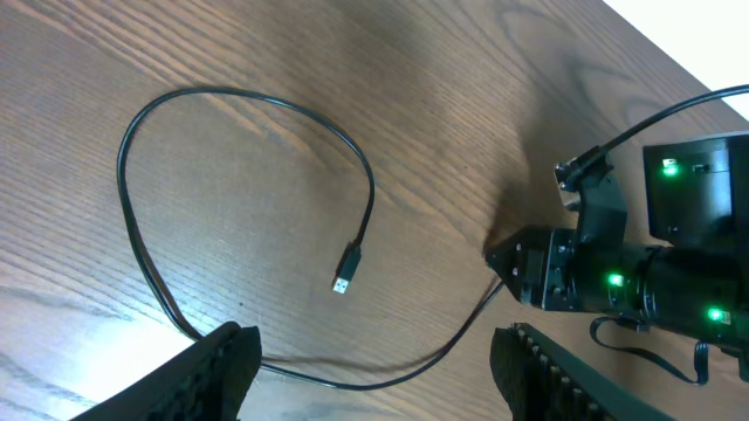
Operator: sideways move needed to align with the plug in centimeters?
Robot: The horizontal offset in the image from the tool tip to the plug is 2.2 cm left.
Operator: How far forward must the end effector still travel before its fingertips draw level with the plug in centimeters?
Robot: Measured along the approach axis, the fingertips are short of the plug by 22.8 cm.
